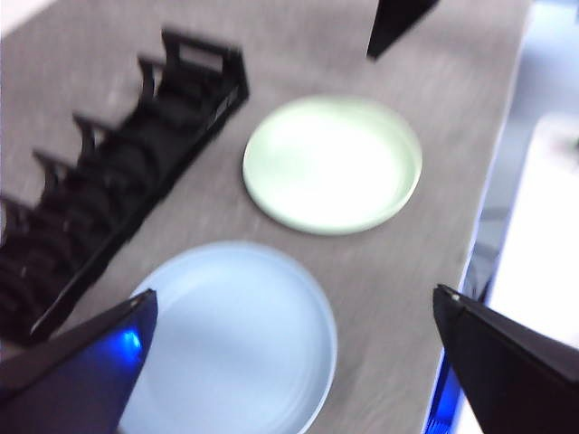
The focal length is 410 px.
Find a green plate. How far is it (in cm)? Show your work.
Pixel: (332, 163)
Edges: (243, 158), (419, 172)
Span in the image = √((419 - 243)² + (172 - 158)²) = 177 px
Actual span ≈ 20.5 cm
Depth = focal length × actual span / span in the image = 410 × 20.5 / 177 = 47.5 cm
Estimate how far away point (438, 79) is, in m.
0.56
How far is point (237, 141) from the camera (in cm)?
52.5
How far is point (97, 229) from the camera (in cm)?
44.2
